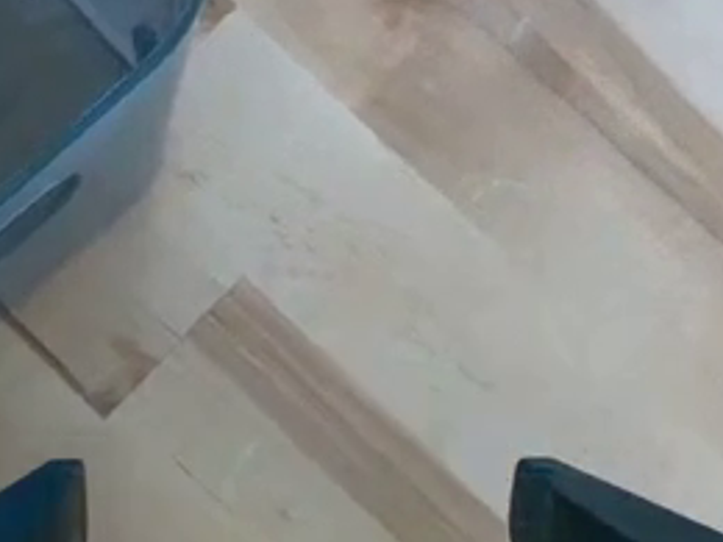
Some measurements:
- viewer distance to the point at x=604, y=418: 20.8 cm
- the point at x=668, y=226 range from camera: 21.9 cm
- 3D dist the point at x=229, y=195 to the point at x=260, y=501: 6.8 cm
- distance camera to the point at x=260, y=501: 19.2 cm
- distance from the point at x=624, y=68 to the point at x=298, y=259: 8.9 cm
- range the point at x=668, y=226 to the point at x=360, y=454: 8.8 cm
